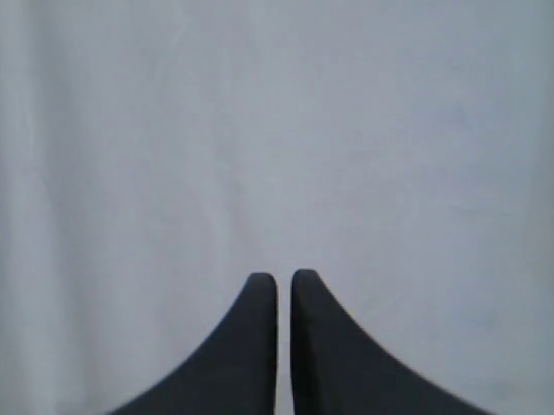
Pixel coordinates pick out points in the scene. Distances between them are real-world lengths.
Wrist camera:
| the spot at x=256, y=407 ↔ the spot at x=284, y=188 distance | 0.60m |
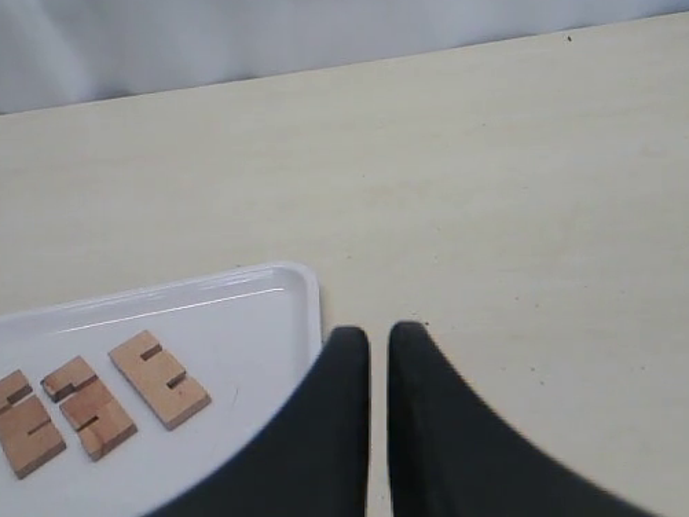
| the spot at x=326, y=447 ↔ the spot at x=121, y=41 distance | 0.68m |
